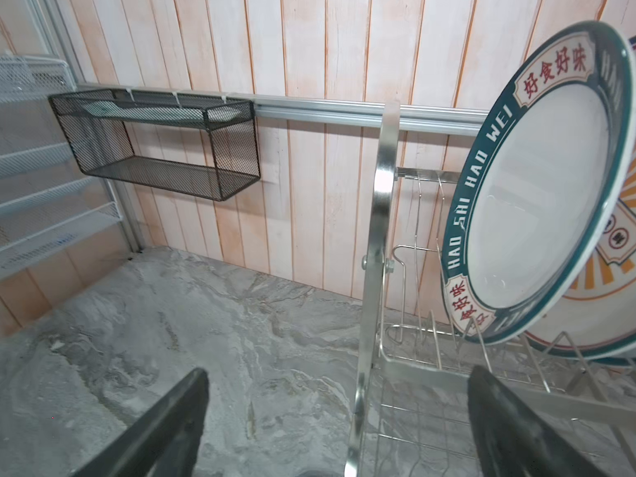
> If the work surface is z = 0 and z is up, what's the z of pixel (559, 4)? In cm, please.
It's 49.3 cm up.
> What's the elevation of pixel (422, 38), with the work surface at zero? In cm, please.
It's 46.1 cm up.
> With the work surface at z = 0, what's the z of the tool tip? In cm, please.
The drop is 35.1 cm.
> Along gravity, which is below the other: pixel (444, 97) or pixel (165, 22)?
Pixel (444, 97) is lower.
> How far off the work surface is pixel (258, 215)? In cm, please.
Its height is 14.4 cm.
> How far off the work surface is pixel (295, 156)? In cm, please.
Its height is 28.0 cm.
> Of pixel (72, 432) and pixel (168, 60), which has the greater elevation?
Pixel (168, 60) is higher.
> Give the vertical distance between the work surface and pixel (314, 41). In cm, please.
Its height is 45.7 cm.
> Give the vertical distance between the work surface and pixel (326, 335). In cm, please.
It's 0.0 cm up.
